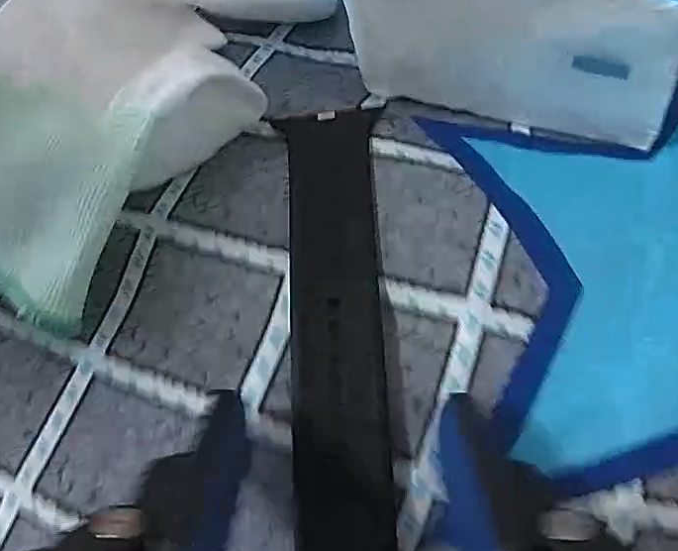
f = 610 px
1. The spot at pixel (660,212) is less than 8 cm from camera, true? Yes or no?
No
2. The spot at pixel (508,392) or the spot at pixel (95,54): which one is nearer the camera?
The spot at pixel (508,392)
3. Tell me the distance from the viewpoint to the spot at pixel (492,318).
About 14 cm
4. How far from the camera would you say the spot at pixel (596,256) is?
About 14 cm
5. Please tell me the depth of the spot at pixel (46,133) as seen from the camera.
About 15 cm
